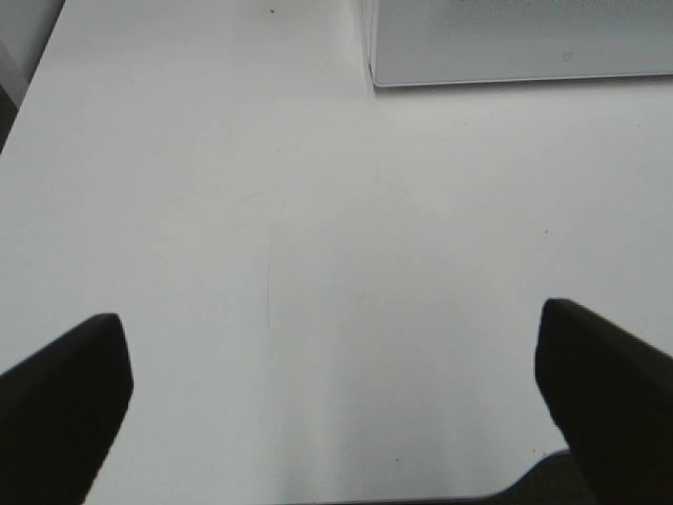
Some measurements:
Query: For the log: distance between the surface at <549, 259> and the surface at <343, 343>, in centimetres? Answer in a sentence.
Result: The distance of the surface at <549, 259> from the surface at <343, 343> is about 17.6 centimetres.
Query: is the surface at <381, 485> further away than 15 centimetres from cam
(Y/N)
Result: Y
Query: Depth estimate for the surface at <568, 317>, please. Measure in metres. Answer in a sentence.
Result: The estimated depth of the surface at <568, 317> from the camera is 0.108 metres.
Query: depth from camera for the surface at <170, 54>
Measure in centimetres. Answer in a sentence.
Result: Measured from the camera, the surface at <170, 54> is 55.5 centimetres away.
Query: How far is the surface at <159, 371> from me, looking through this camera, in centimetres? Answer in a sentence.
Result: Looking through the camera, the surface at <159, 371> is about 36.2 centimetres away.
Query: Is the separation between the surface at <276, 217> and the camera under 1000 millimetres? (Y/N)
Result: Y
